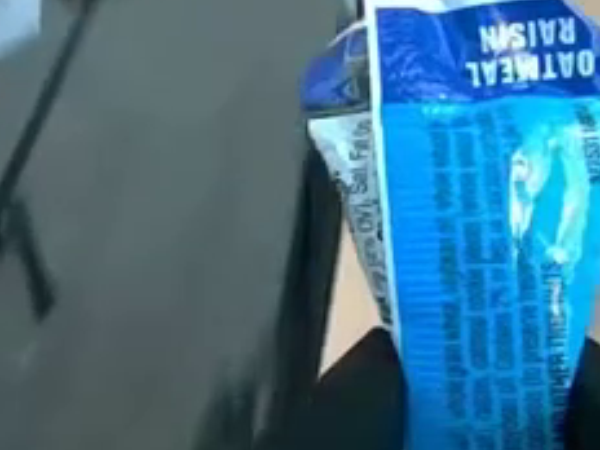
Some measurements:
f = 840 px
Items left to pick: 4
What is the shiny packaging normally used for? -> Holding and protecting food.
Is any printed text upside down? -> Yes, it is.
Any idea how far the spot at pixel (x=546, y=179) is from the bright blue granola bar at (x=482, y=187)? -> 7 millimeters.
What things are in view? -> A blue oatmeal raisin snack wrapper, black gripper fingers and a blurry dark grey surface.
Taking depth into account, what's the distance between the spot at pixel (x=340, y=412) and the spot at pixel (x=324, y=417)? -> 2 millimeters.
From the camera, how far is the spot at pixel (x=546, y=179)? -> 87 millimeters.
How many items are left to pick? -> 4 items
